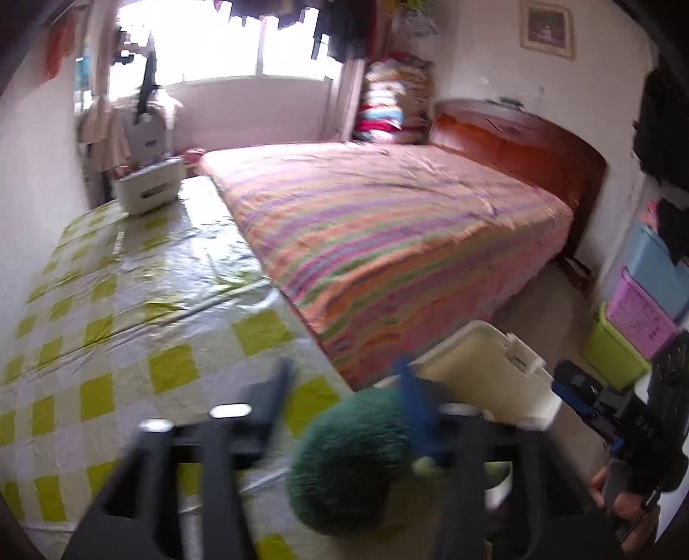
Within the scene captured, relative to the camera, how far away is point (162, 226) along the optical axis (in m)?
0.471

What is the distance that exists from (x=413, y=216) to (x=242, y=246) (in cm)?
36.8

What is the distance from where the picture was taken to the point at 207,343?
0.850 ft

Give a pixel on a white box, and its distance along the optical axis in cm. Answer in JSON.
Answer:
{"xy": [149, 190], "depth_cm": 49.2}

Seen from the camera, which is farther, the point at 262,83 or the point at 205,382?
the point at 262,83

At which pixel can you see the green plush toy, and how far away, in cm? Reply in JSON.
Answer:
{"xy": [351, 461], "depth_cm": 9.7}

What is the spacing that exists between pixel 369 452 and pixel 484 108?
99.61 inches

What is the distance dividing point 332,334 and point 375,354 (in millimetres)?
127

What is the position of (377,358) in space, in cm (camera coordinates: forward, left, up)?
(44.7, -5.8, -11.4)

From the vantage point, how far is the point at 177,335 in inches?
10.23

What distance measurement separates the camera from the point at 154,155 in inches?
53.83

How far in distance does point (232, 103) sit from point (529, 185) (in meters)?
2.648

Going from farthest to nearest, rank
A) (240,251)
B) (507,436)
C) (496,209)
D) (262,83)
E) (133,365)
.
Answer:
(262,83)
(496,209)
(240,251)
(133,365)
(507,436)

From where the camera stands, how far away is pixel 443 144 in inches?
79.31

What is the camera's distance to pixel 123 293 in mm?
301

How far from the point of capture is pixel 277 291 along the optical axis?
1.111 feet

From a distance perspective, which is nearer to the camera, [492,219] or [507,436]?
[507,436]

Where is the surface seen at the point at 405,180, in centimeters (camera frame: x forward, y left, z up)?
(85.8, -21.6, 39.6)

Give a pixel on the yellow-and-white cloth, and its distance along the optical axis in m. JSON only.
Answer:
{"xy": [129, 328], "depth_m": 0.255}

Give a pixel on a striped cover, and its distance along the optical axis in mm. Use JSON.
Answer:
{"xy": [388, 241], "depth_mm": 453}

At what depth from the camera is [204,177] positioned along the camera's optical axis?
76.4 cm
